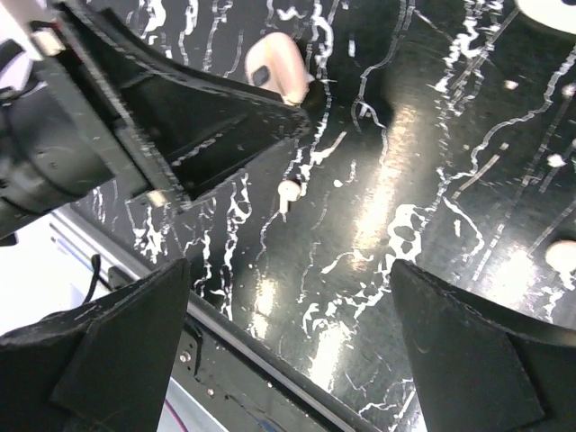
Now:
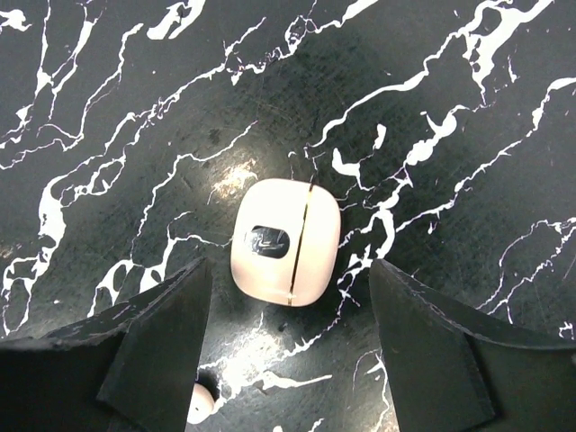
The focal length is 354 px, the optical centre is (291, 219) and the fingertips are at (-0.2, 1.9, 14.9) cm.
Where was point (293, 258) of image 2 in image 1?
[274, 75]
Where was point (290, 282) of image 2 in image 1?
[280, 88]
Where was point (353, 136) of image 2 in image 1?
out of view
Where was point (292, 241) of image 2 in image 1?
[269, 67]
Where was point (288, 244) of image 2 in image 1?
[268, 70]
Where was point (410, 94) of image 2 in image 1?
out of view
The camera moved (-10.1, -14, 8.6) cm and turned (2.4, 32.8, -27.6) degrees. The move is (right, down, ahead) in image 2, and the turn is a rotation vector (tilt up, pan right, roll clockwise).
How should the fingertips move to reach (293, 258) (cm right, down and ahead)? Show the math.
In image 1: (274, 75)
Lens distortion: small
Without the rotation = (274, 75) rotated by (-2.4, -32.8, 27.6) degrees = (135, 29)
Parallax in y = 29 − 258 = -229 px
Pixels from centre = 29 − 219 = -190 px
Depth = (focal length × move down − pixels from centre × move ahead) / parallax = (354 × (-14) − (-190) × 8.6) / (-229) = (-4956 − (-1634)) / (-229) = -3322 / (-229) = 14.5 cm
Right of the camera = (x − centre x) × depth / focal length = (293 − 291) × 14.5 / 354 = 0.1 cm
Down from the camera = (y − centre y) × depth / focal length = (258 − 219) × 14.5 / 354 = 1.6 cm
From the fingertips = (right, down, depth) − fingertips = (0.1, 1.6, 14.5) − (-0.2, 1.9, 14.9) = (0.3, -0.3, -0.4) cm
Would closing now pinch that exact spot? yes
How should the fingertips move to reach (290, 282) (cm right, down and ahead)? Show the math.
In image 1: (280, 88)
Lens distortion: small
Without the rotation = (280, 88) rotated by (-2.4, -32.8, 27.6) degrees = (134, 45)
Parallax in y = 45 − 282 = -237 px
Pixels from centre = 45 − 219 = -174 px
Depth = (focal length × move down − pixels from centre × move ahead) / parallax = (354 × (-14) − (-174) × 8.6) / (-237) = (-4956 − (-1496.4)) / (-237) = -3459.6 / (-237) = 14.6 cm
Right of the camera = (x − centre x) × depth / focal length = (290 − 291) × 14.6 / 354 = 0.0 cm
Down from the camera = (y − centre y) × depth / focal length = (282 − 219) × 14.6 / 354 = 2.6 cm
From the fingertips = (right, down, depth) − fingertips = (0.0, 2.6, 14.6) − (-0.2, 1.9, 14.9) = (0.2, 0.7, -0.3) cm
Would closing now pinch that exact spot? yes
